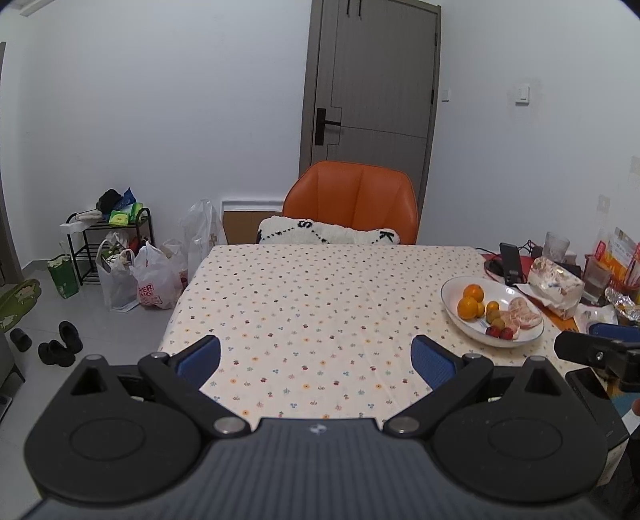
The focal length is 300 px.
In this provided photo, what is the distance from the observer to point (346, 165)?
1052mm

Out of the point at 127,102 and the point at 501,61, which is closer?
the point at 501,61

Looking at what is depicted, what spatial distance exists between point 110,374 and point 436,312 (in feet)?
1.639

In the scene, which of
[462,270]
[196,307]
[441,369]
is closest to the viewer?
[441,369]

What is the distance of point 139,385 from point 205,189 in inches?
73.55

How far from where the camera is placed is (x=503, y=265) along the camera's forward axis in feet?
2.000

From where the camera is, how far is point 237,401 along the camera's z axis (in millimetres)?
304

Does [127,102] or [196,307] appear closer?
[196,307]

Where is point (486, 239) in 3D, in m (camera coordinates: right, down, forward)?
(0.849, -0.141, 1.328)

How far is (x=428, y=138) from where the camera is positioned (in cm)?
177.8

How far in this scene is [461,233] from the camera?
1.538 metres

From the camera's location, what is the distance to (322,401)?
1.039 ft

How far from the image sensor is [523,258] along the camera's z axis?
2.507 ft

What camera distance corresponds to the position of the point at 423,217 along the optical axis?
6.501ft

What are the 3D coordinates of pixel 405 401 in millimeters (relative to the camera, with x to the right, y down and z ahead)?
(104, 159, 319)

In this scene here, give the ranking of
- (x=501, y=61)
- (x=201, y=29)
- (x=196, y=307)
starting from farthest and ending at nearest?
(x=201, y=29)
(x=501, y=61)
(x=196, y=307)

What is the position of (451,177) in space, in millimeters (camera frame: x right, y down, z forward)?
(807, -544, 1608)

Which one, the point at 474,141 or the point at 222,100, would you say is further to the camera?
the point at 222,100

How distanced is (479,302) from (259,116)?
1.609 metres

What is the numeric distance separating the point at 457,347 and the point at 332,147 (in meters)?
1.593

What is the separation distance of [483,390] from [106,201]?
205.3cm

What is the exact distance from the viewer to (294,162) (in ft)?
5.788

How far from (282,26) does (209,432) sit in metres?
1.973
